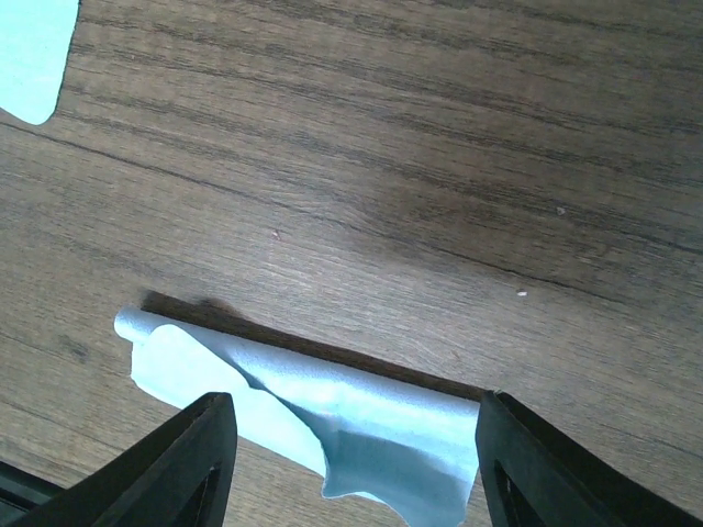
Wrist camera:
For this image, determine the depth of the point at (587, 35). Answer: 0.112 m
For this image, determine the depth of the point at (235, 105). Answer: 0.141 m
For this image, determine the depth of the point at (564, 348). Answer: 0.136 m
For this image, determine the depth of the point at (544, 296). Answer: 0.133 m
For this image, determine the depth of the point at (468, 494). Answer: 0.157 m
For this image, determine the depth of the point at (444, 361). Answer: 0.148 m
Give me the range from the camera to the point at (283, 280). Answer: 0.154 m
